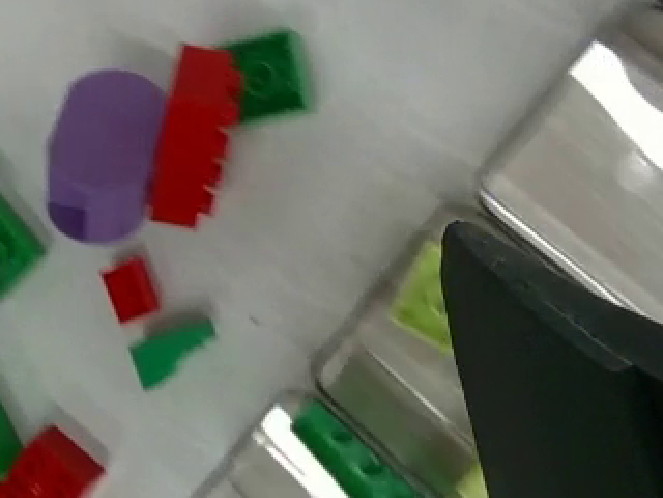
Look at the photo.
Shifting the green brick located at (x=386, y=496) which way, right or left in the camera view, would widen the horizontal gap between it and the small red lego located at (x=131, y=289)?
right
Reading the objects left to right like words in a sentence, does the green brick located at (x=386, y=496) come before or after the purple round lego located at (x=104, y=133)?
after
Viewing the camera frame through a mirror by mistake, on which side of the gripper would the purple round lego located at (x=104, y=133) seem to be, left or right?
right
